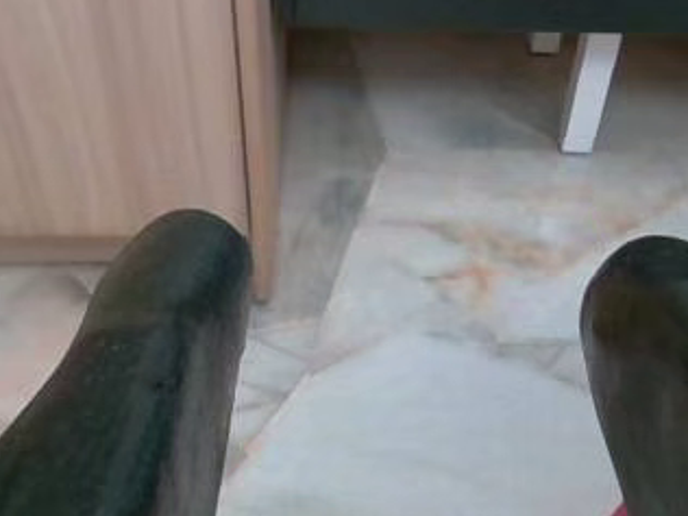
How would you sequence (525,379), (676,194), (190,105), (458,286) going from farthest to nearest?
(676,194)
(458,286)
(525,379)
(190,105)

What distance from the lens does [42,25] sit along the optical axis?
67.2 cm

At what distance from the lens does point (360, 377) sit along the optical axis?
0.831 metres

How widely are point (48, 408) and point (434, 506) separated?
70.1 centimetres

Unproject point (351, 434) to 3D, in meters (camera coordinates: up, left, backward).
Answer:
(-0.156, -0.006, -0.785)

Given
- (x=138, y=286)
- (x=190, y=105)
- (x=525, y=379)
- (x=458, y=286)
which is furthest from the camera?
(x=458, y=286)

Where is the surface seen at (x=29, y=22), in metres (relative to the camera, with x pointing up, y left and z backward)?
(0.180, 0.241, -0.670)

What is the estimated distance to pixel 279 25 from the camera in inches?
34.90

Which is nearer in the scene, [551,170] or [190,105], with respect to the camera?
[190,105]

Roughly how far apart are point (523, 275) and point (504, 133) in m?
0.262

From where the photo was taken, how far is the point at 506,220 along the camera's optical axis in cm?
100.4

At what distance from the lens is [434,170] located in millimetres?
1069

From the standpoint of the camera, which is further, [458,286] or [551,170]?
[551,170]

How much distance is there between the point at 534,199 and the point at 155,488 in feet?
3.298

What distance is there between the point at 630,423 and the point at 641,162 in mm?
1061

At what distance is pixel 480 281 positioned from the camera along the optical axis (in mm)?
931

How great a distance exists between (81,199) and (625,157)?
0.665 m

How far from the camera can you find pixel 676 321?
0.278ft

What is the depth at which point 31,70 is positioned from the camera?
2.295 ft

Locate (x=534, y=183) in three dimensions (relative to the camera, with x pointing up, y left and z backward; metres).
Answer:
(0.089, -0.227, -1.056)

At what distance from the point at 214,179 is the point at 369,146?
1.165 feet

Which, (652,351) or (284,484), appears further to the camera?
(284,484)

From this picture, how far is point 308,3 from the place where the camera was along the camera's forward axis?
0.843 metres
